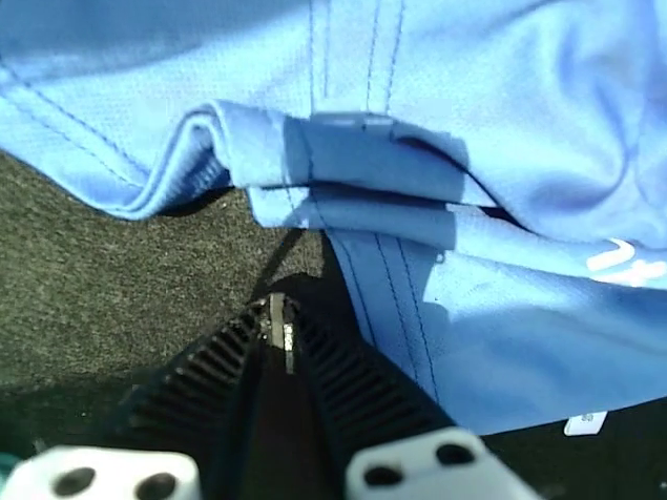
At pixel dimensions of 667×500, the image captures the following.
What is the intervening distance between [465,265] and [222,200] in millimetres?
77

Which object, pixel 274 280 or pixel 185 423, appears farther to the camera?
pixel 274 280

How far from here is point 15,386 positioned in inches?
6.51

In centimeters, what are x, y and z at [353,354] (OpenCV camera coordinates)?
(0.4, 2.3, 10.7)

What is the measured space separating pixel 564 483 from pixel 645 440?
1.46 inches

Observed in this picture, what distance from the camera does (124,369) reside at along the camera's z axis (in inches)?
6.45

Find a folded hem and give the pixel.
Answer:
[345,167]

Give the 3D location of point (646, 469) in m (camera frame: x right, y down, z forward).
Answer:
(0.133, 0.093, 0.206)

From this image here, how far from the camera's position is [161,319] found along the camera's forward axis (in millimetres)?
156

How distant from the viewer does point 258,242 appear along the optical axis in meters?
0.149

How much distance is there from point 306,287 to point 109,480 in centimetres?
9.0

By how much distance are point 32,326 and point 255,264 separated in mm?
77

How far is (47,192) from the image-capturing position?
13.6 centimetres

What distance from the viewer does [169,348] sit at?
0.161 m

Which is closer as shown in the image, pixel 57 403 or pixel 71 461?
pixel 71 461

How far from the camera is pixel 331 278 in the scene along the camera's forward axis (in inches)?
5.93

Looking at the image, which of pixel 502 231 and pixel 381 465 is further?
pixel 502 231

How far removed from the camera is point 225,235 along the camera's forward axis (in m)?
0.147
